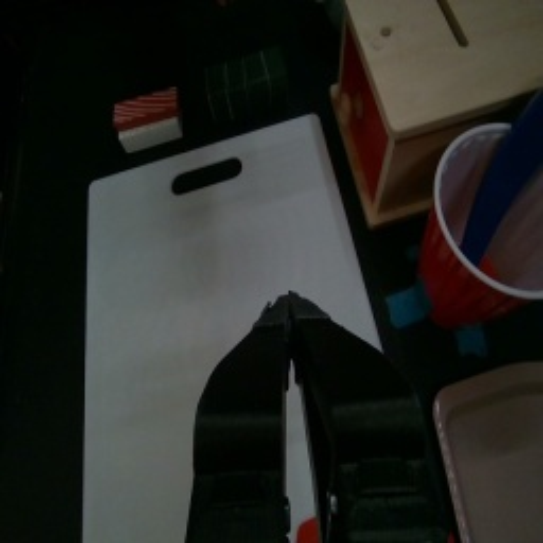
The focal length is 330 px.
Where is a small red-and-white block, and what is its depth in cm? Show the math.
Position in the image: (151, 119)
Edges: (118, 129), (176, 112)
Size in pixels = √((176 − 118)² + (129 − 112)²) = 60 px
Physical size ≈ 7.1 cm
Distance from the camera = focal length × physical size ÷ size in pixels = 330 × 7.1 ÷ 60 = 39.0 cm
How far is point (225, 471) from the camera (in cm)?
7.2
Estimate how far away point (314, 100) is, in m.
0.40
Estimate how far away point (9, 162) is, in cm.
41.9
